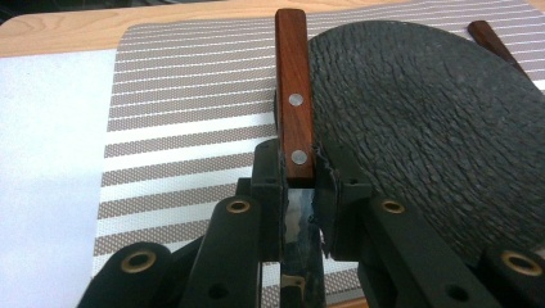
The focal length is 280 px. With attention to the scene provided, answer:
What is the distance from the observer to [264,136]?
0.696 ft

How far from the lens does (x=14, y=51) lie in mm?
278

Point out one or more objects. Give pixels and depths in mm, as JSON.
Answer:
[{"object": "wooden-handled knife", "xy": [294, 96], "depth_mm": 105}]

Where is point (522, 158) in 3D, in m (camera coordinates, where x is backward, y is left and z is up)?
(-0.194, -0.175, -0.003)

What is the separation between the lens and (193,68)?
0.25 m

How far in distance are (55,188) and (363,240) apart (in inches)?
7.97

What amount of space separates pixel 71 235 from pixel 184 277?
0.15 meters

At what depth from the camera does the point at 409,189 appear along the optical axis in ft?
0.60

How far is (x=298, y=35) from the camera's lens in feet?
0.41

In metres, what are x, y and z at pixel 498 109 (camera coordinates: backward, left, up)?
(-0.218, -0.178, 0.035)

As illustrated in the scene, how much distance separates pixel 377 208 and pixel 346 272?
110mm

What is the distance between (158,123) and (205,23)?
139mm

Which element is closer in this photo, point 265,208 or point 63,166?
point 265,208

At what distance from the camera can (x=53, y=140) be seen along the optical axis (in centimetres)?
20.4

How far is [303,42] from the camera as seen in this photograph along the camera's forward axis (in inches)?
4.83

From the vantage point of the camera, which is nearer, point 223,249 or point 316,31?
point 223,249

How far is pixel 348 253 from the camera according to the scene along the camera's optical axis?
8.0 centimetres

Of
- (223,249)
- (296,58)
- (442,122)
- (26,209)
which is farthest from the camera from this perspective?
(442,122)
